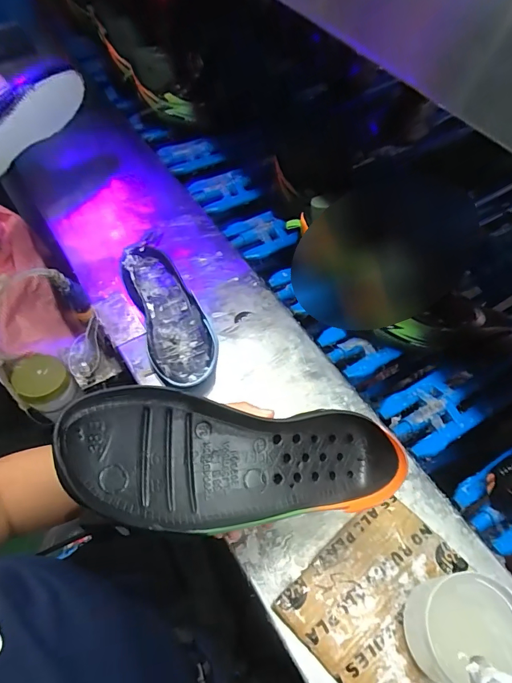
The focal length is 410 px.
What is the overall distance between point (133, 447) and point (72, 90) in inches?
25.26

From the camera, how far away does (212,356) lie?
54.7cm

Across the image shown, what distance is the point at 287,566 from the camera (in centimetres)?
41.1

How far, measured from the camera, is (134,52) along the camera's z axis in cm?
85.3

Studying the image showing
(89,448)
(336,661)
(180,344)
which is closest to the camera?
(89,448)

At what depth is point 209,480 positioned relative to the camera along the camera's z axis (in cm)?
29.8

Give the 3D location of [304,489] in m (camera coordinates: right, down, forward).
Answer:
(0.040, 0.122, 0.324)

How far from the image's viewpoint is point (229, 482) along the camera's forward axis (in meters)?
0.304

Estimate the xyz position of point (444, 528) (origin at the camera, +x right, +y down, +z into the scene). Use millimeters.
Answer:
(211, 210, 436)

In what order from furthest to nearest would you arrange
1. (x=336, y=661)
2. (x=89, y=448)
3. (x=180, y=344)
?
(x=180, y=344) → (x=336, y=661) → (x=89, y=448)

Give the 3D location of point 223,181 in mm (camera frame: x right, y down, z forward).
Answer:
(-64, -312, 863)

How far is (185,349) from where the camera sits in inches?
22.21

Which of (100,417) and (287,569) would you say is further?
(287,569)

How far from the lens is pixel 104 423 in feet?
0.877

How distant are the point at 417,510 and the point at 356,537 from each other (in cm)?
8.1

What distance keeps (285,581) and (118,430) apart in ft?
0.861

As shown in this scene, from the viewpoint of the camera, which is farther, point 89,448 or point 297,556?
point 297,556

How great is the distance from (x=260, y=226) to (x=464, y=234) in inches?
15.38

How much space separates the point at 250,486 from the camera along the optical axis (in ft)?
1.012

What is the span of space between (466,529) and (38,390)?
1.893ft

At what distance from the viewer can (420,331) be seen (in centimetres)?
58.2

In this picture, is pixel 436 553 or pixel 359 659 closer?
pixel 359 659

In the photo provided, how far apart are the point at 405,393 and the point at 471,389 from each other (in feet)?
0.332
